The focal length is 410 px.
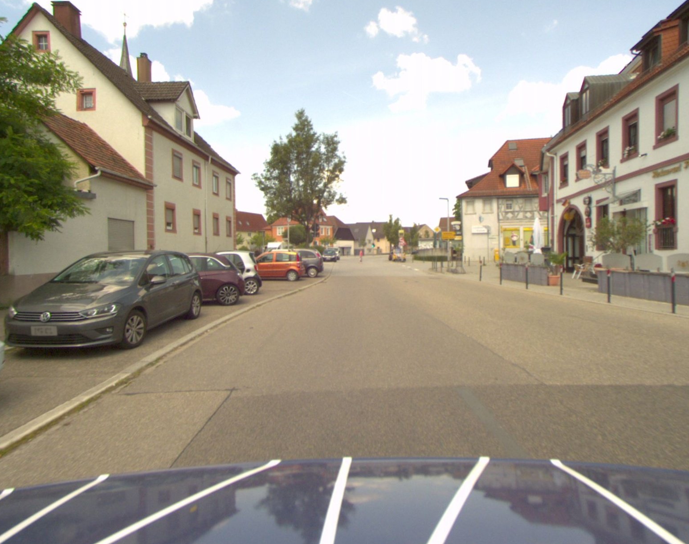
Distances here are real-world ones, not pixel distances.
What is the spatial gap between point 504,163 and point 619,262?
36.9m

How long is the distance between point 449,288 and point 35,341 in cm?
1333

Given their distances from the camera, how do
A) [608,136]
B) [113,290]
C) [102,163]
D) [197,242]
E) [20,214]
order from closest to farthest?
[113,290], [20,214], [102,163], [608,136], [197,242]

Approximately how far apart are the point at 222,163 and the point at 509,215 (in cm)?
3248

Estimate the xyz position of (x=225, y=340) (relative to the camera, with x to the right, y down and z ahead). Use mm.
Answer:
(-2262, 1294, 7770)

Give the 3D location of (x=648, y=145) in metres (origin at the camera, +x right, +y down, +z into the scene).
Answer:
(11.86, -4.94, 15.51)

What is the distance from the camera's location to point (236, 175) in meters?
29.6

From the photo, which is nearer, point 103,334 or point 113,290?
point 103,334

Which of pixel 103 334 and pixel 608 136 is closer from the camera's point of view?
pixel 103 334

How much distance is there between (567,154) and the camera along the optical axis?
23518 mm

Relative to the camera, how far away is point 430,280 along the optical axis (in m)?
20.2

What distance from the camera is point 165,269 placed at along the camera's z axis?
8.13 metres

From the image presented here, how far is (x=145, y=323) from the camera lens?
694 cm

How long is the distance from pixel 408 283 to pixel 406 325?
975 cm

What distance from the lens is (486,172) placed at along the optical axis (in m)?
47.5

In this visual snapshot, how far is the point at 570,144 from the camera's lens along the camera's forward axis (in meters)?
22.6

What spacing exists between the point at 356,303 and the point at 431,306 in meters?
2.38

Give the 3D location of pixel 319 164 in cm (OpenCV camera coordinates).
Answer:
(-152, -651, 2425)

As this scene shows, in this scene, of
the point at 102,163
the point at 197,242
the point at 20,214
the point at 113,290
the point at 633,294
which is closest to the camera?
the point at 113,290

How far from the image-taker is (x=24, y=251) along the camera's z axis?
10.9m

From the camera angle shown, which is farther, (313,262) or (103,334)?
(313,262)

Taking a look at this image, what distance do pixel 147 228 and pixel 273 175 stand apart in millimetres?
9591

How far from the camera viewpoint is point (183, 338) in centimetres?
793
